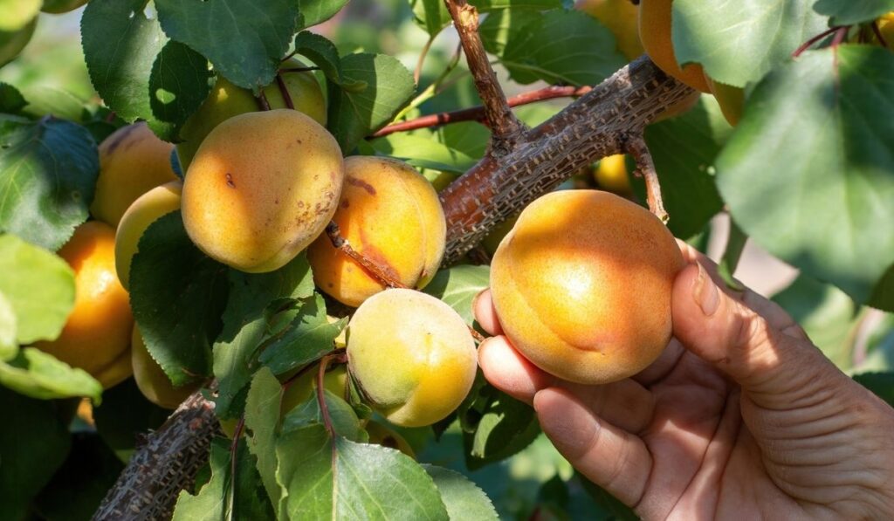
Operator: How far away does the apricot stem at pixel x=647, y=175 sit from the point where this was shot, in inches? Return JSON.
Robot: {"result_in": 15.0}
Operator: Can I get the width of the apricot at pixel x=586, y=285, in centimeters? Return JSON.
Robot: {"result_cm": 5.0}
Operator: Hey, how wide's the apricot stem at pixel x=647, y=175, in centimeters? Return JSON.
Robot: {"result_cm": 0.6}
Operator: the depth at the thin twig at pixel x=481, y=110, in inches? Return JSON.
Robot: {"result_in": 17.2}
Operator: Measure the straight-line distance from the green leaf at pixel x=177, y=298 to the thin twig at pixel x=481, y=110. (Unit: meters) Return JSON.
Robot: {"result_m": 0.119}
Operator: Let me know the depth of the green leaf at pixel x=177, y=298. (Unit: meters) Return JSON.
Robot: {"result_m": 0.384}
